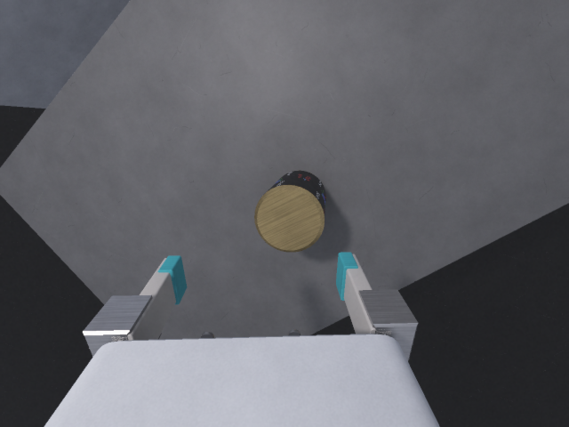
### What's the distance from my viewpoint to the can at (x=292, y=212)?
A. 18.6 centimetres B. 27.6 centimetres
B

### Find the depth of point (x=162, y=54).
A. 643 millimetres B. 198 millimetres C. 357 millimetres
C

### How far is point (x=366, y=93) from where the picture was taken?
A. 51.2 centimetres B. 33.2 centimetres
B

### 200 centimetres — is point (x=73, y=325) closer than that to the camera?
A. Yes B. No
A

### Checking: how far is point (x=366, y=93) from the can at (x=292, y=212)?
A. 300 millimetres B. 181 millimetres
B

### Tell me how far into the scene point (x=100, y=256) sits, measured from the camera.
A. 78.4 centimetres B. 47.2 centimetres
B

